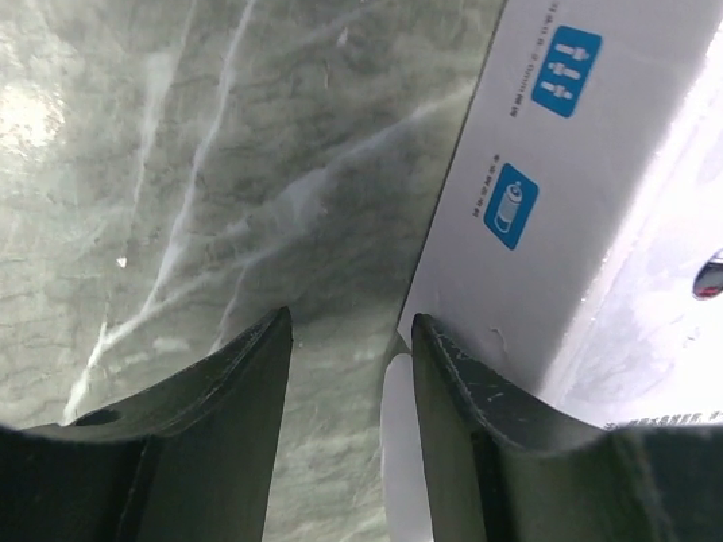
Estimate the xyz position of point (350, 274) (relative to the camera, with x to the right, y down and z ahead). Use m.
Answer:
(-0.003, 0.001, 0.154)

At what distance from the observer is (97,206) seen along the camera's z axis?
0.122 metres

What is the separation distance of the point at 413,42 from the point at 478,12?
0.017m

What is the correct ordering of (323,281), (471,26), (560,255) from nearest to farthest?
(560,255) < (471,26) < (323,281)

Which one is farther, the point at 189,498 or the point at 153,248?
the point at 153,248

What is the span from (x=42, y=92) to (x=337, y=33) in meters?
0.062

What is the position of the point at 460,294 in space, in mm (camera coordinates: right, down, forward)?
(26, 6, 136)

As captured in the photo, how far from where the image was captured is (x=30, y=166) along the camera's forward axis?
4.43 inches

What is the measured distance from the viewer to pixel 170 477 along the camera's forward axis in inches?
2.53

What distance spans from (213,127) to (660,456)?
0.111m

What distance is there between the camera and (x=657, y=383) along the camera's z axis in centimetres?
12.2

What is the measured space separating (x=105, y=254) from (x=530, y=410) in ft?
0.338

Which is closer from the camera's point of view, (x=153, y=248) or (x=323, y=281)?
(x=153, y=248)

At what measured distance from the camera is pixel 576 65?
0.099 metres

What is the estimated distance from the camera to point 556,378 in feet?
0.355

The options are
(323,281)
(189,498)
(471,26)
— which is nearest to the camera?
(189,498)

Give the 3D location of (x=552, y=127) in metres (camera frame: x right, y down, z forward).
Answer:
(0.039, -0.029, 0.105)

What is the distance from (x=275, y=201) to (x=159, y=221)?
0.028m

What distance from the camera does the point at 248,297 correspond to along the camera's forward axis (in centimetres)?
14.8

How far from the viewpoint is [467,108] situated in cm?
13.6

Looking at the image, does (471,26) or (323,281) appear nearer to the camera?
(471,26)

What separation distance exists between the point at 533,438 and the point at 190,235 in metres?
0.097

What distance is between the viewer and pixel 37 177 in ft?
0.374
